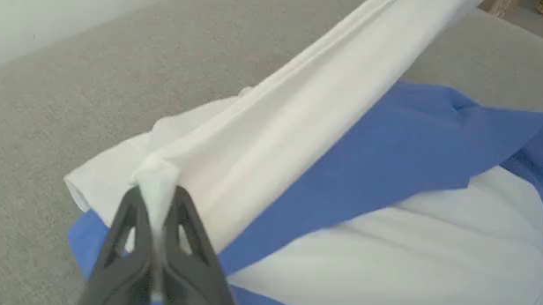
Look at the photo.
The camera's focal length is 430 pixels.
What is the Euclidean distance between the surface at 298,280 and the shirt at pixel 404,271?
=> 6.5 cm
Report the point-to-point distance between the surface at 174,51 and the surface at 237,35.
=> 6.6 cm
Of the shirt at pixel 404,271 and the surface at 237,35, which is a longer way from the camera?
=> The surface at 237,35
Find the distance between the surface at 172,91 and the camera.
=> 35.6 cm
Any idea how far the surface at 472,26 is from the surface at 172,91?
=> 35.6 cm
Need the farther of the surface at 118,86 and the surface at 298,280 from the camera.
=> The surface at 118,86
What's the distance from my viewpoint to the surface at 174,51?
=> 39.8 cm
